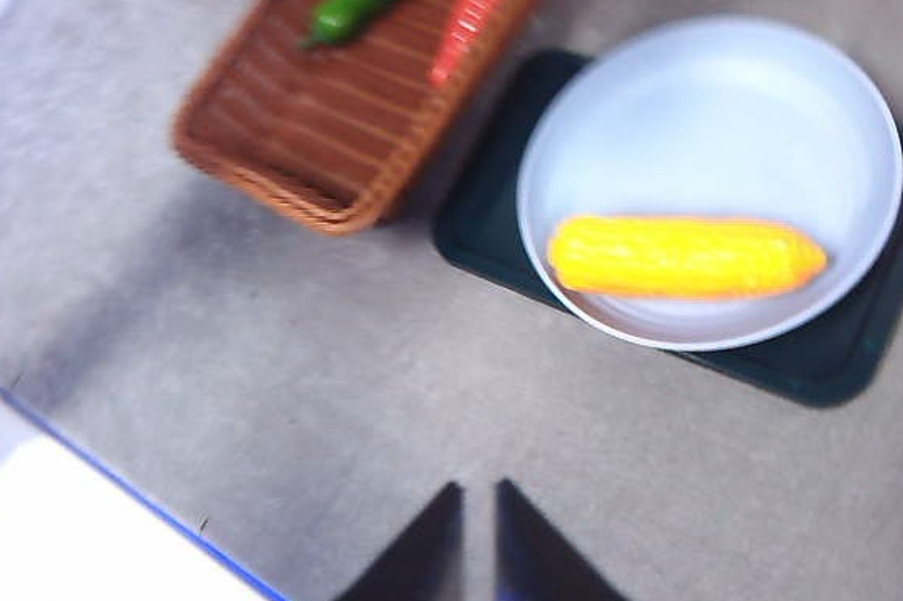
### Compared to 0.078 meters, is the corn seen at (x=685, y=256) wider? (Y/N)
N

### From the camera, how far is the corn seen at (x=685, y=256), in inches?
Somewhere near 14.3 inches.

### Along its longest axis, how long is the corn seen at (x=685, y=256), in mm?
I'd say 139 millimeters.

